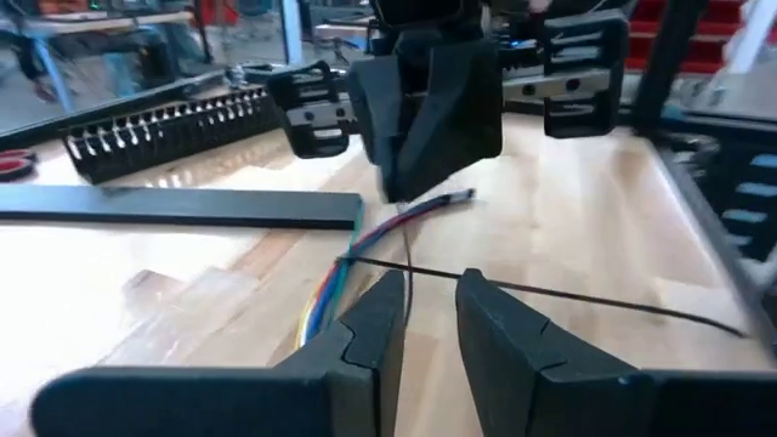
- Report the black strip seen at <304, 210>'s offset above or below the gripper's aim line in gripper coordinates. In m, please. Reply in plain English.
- It's 0.052 m down.
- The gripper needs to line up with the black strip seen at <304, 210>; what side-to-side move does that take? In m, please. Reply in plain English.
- 0.087 m to the left, more or less.
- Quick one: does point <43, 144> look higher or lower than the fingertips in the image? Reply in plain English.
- In the image, point <43, 144> appears higher than the fingertips.
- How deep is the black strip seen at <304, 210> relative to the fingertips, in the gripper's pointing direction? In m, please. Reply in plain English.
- Around 0.230 m forward.
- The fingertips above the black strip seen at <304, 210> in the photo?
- No.
